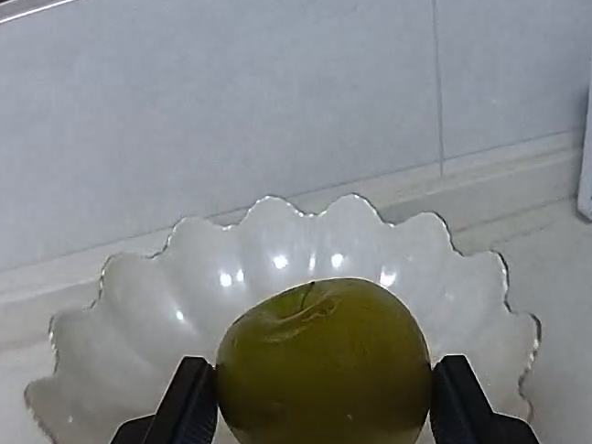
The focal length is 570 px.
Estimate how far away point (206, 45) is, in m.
0.364
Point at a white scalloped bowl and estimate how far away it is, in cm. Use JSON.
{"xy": [165, 308], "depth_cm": 38.4}
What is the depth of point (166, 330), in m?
0.380
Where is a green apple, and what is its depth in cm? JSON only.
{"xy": [322, 370], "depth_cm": 10.0}
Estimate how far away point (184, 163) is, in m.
0.400
